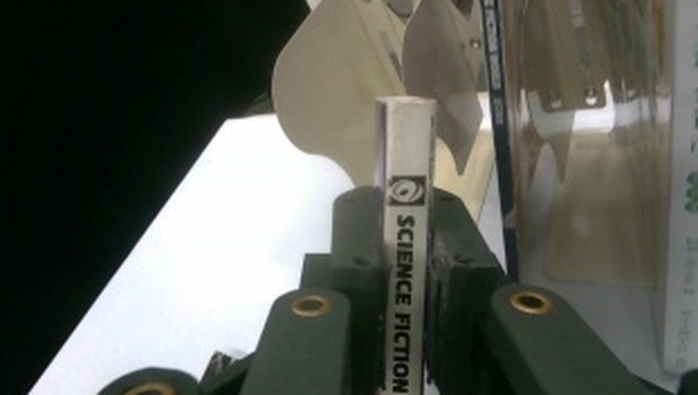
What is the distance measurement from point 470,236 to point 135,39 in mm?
1490

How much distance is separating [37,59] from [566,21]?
47.53 inches

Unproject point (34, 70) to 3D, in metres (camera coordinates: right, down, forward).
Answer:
(-0.730, -0.295, 1.126)

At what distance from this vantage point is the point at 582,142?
38.0 cm

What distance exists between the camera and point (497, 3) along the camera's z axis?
145mm

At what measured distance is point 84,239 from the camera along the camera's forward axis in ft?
4.020

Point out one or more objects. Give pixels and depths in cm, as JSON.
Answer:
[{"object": "purple magazine", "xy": [407, 295], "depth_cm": 8.8}]

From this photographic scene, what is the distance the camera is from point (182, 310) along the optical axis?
465 millimetres

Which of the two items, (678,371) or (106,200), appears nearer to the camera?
(678,371)

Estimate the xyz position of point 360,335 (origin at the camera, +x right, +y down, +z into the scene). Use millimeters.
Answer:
(2, 22, 79)

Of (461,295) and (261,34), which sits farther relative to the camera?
(261,34)

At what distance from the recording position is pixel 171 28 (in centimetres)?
146.8

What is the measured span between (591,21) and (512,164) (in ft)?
0.557

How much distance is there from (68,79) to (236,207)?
0.922m

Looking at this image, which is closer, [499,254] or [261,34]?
[499,254]

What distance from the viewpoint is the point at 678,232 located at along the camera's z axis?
0.173 metres

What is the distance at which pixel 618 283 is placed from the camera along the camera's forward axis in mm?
300

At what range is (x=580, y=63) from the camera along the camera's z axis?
1.140 ft
